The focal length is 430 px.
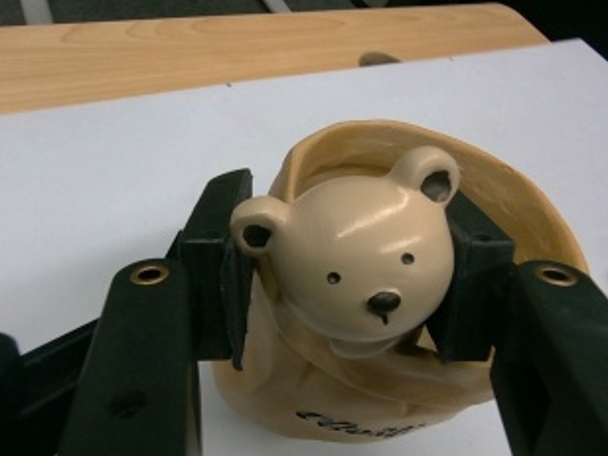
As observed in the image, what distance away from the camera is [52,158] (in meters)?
0.200

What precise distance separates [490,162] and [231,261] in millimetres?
70

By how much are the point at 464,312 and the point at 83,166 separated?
0.622 ft

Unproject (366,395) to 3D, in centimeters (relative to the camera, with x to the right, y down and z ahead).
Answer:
(1.3, 3.5, 9.0)

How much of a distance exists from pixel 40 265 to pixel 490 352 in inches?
6.67

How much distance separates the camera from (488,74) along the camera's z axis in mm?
358

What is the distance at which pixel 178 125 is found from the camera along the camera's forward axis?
0.766 feet

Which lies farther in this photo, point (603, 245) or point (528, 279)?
point (603, 245)

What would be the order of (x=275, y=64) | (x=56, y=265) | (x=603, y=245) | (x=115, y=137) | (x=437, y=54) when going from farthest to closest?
(x=437, y=54)
(x=275, y=64)
(x=603, y=245)
(x=115, y=137)
(x=56, y=265)

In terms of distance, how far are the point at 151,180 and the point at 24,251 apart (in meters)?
0.063

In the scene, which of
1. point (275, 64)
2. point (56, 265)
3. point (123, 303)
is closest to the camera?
point (123, 303)

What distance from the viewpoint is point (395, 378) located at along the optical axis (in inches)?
3.31

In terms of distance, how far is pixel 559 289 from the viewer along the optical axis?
2.68 inches

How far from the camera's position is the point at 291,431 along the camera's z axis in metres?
0.120

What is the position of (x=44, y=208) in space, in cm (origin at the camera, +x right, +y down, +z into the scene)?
(-11.5, -0.9, 18.6)

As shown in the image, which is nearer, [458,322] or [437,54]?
[458,322]

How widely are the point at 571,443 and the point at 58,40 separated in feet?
1.062

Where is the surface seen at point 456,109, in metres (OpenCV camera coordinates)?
(0.113, -0.088, 0.317)

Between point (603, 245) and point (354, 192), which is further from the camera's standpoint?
point (603, 245)

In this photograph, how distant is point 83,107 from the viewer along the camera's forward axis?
0.221 metres

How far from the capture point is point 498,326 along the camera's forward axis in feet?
0.251

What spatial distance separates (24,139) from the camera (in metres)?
0.201

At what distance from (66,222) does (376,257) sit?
16.3cm
